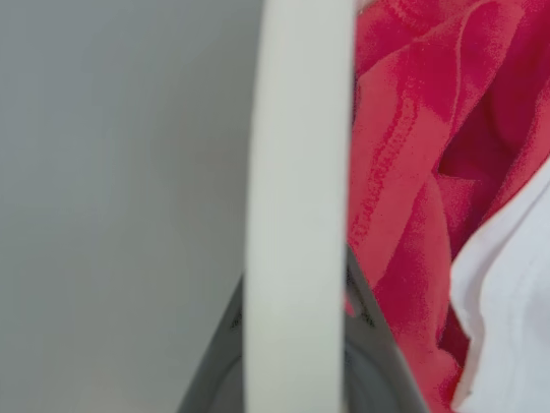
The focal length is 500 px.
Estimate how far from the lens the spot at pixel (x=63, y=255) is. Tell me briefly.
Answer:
19.4 centimeters or so.
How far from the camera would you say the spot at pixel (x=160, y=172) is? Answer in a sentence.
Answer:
I'd estimate 19.9 centimeters.
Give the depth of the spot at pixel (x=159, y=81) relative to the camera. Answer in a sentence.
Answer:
It's 20.0 centimeters away.
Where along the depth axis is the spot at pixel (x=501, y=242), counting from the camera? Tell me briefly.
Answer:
About 13.4 centimeters.
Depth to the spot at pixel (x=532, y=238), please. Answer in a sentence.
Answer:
It's 13.7 centimeters away.
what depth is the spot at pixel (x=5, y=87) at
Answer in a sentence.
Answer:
That's 19.1 centimeters.
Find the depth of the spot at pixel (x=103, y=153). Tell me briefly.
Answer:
19.9 centimeters.
